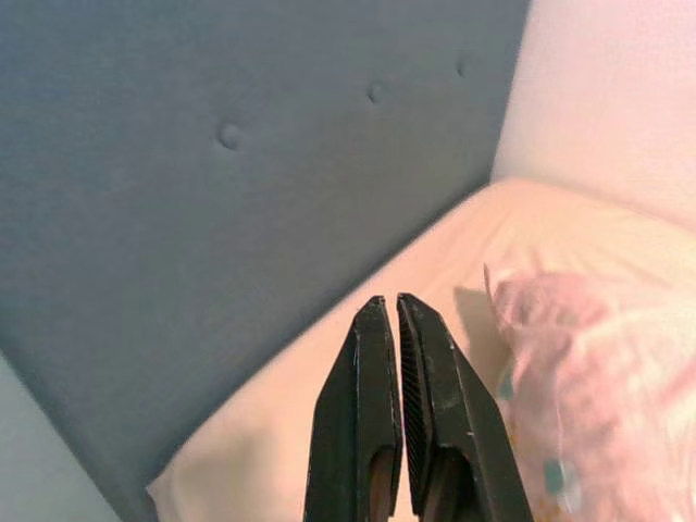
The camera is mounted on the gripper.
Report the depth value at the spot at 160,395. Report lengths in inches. 19 inches
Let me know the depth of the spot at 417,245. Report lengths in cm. 76 centimeters
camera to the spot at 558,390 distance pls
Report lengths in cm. 38 centimeters
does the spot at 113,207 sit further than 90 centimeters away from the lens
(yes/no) No
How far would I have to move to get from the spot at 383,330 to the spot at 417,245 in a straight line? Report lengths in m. 0.67 meters
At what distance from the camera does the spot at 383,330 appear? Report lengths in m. 0.09 meters
